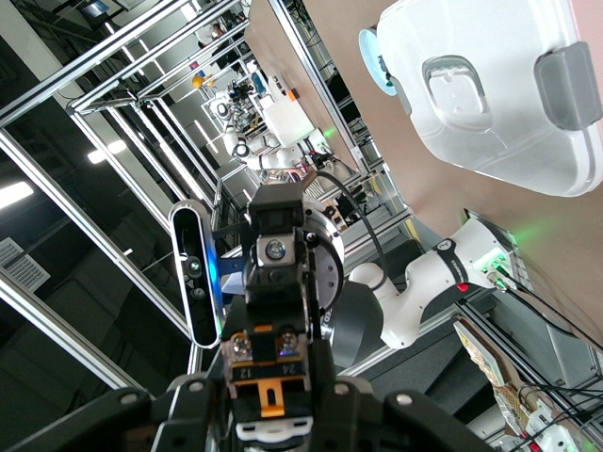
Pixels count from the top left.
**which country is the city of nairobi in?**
kenya

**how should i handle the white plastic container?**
hold it steady with a firm but gentle grip so it doesn't slip.

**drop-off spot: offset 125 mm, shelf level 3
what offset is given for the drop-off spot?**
125 mm

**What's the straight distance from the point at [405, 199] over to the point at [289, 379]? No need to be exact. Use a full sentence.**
The 3D distance between the point at [405, 199] and the point at [289, 379] comes to 158 centimeters.

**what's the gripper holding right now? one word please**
nothing

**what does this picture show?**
a sideways view from a robot's wrist of a lab with white robot arms, metal frames and a brown table with a white plastic container on it.

